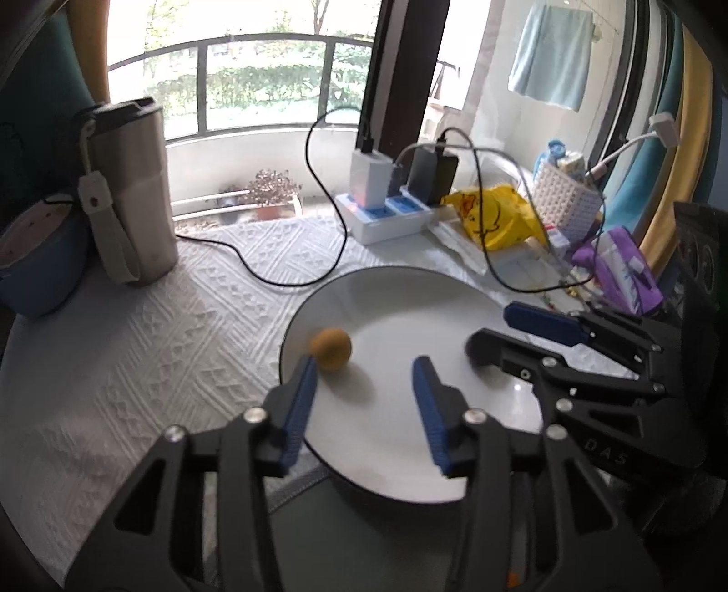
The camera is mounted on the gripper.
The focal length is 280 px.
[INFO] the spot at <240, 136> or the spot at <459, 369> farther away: the spot at <240, 136>
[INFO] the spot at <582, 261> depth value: 30 centimetres
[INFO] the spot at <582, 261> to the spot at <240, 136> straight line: 169 centimetres
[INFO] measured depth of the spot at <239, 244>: 27 centimetres
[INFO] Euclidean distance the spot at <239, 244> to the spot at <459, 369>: 24 centimetres
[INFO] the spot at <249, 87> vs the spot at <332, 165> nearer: the spot at <249, 87>
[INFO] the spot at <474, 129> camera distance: 179 centimetres
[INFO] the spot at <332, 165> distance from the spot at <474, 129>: 117 centimetres
